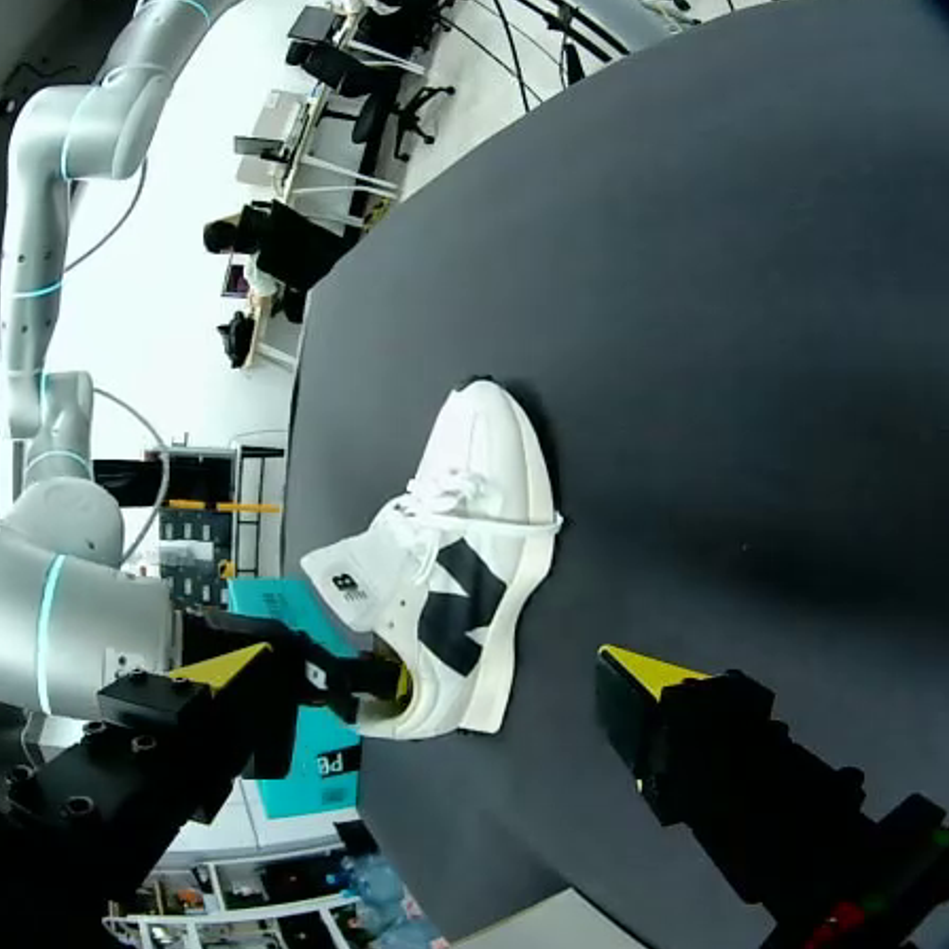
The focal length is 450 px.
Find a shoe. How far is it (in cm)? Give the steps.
Pixel: (452, 541)
Edges: (332, 610), (560, 530)
Size in the image = √((560 − 332)² + (610 − 530)²) = 242 px
True size ≈ 15.4 cm
Depth = focal length × true size / size in the image = 450 × 15.4 / 242 = 28.6 cm
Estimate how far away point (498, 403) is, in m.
0.287
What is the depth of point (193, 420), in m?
2.836
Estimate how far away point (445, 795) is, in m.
0.393
